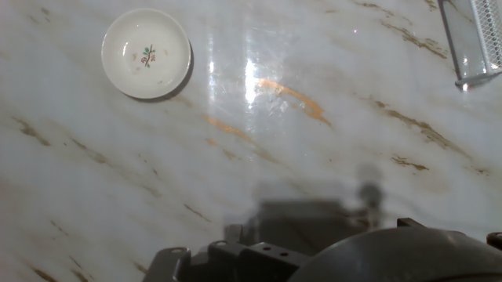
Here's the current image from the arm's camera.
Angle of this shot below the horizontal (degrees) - 88°
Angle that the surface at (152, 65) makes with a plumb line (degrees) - 89°
